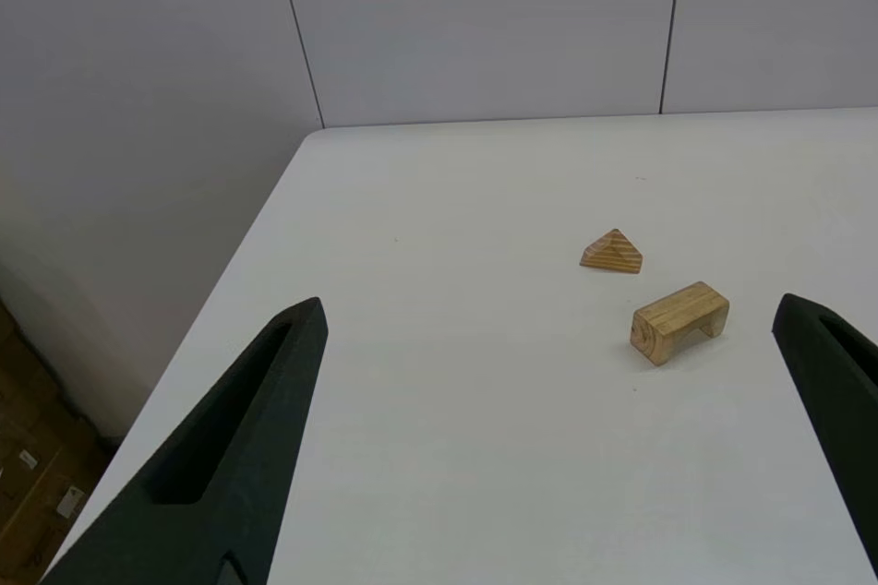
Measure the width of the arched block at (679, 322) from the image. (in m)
0.033 meters
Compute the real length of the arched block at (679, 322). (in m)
0.068 meters
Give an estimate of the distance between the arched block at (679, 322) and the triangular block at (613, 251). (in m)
0.114 meters
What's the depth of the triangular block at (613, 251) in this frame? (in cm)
48.0 centimeters
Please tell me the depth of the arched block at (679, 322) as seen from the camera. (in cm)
38.6 centimeters
